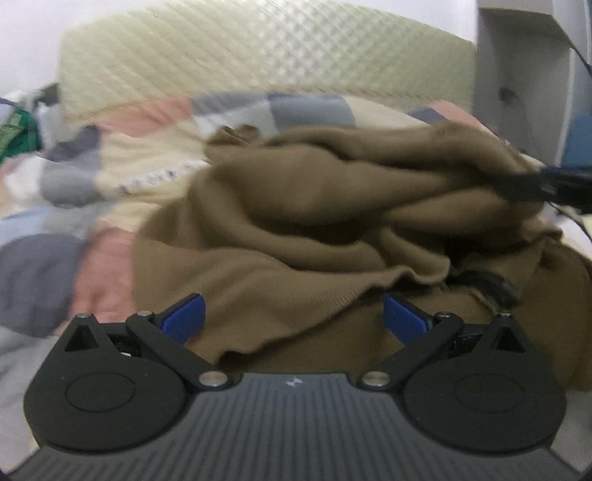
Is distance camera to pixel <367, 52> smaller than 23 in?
No
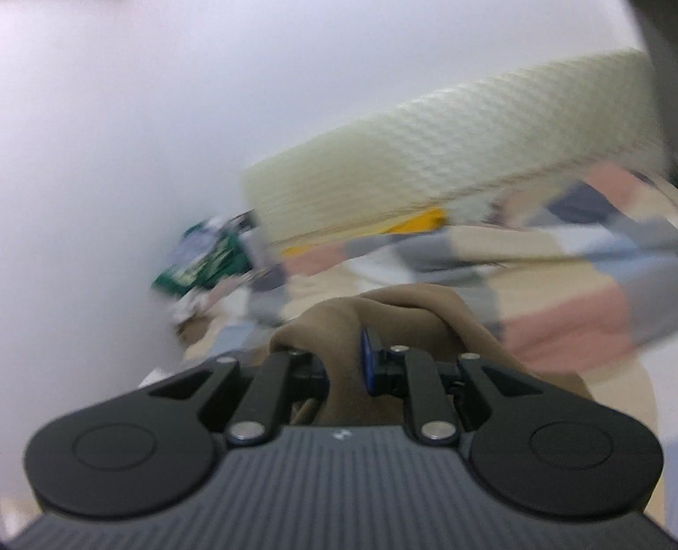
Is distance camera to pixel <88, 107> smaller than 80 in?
Yes
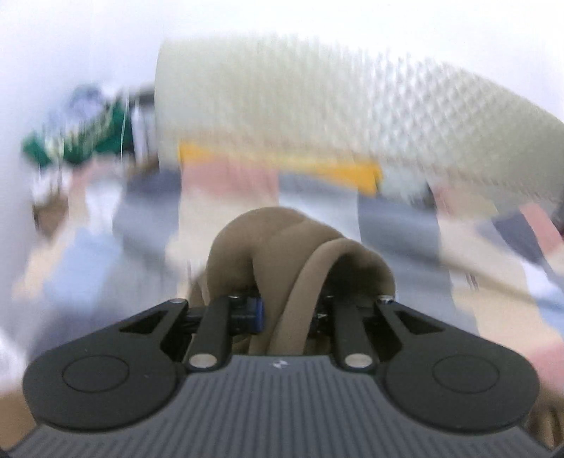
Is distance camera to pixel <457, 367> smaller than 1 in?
No
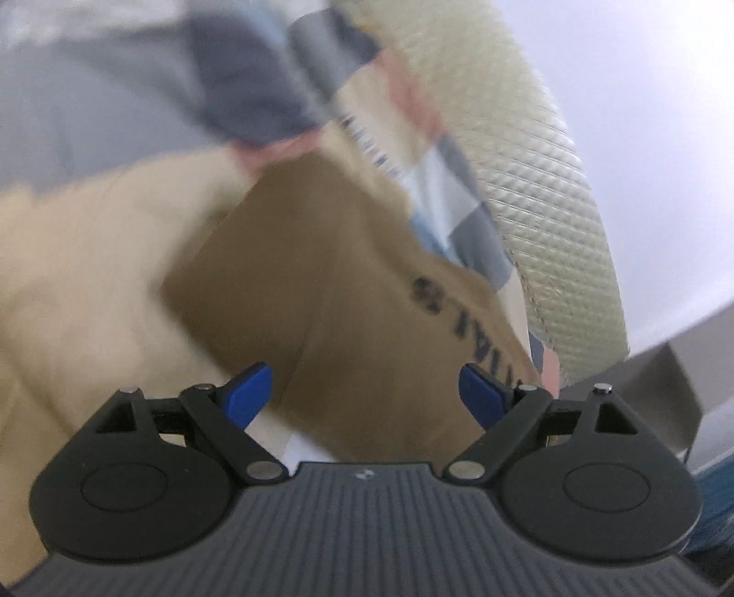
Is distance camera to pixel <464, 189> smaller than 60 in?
Yes
